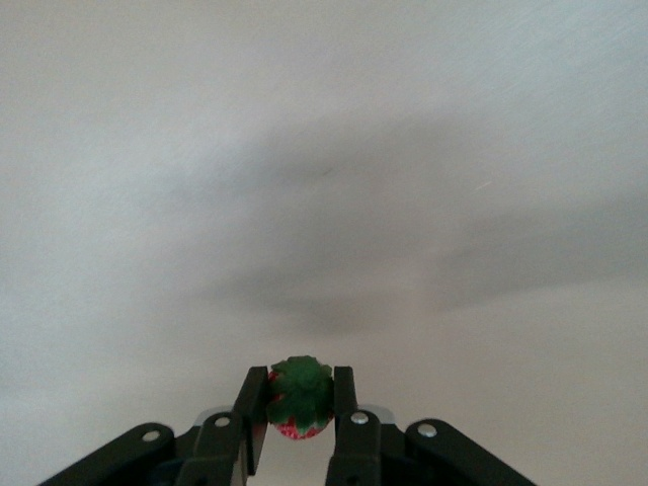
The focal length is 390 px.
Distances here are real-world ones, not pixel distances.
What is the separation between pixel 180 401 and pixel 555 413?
0.933 ft

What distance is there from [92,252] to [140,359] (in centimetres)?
9.8

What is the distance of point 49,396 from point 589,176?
47.7 centimetres

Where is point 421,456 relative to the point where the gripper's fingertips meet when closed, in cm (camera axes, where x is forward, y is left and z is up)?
(-6.2, -3.6, 0.4)

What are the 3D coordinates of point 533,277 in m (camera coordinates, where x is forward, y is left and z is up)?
(0.225, -0.119, -0.019)

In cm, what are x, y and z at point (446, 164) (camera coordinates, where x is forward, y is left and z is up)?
(21.6, -6.6, 4.4)

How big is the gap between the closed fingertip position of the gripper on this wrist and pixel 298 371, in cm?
1.5

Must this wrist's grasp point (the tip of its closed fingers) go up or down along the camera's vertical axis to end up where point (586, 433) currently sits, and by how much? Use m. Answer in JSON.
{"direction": "down", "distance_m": 0.062}

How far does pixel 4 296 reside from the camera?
1.135 ft

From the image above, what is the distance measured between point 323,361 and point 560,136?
20.3 cm

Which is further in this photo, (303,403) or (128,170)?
(128,170)

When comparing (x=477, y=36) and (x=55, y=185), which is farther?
(x=55, y=185)

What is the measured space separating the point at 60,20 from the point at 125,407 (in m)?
0.31

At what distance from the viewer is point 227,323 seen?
0.29m

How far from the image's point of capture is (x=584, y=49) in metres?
0.18

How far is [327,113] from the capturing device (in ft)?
0.73

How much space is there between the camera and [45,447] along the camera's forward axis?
0.40 meters

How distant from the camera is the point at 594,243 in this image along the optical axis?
211 mm

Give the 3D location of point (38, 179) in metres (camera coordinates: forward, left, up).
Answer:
(0.291, 0.216, 0.049)

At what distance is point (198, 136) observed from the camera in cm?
24.8

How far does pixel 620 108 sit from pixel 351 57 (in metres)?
0.14

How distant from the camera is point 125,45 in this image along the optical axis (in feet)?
0.79

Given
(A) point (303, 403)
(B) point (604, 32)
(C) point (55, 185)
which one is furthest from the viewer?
(C) point (55, 185)

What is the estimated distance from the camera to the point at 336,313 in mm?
267

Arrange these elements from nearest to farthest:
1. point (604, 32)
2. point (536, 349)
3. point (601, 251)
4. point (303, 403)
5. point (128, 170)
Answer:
point (303, 403)
point (604, 32)
point (601, 251)
point (536, 349)
point (128, 170)

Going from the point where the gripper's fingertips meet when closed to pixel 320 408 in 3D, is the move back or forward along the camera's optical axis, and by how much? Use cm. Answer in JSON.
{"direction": "back", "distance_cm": 1.8}

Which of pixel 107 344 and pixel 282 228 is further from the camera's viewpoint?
pixel 107 344
